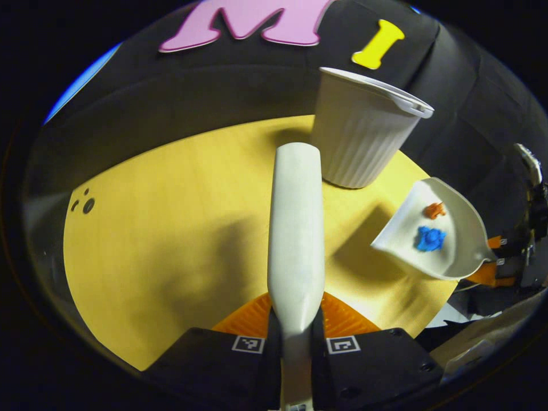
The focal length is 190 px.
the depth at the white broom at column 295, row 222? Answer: 11.1 cm
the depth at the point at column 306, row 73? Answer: 33.7 cm
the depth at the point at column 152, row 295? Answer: 20.3 cm
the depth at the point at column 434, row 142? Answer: 46.3 cm
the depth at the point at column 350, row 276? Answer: 24.0 cm
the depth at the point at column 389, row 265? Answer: 25.1 cm
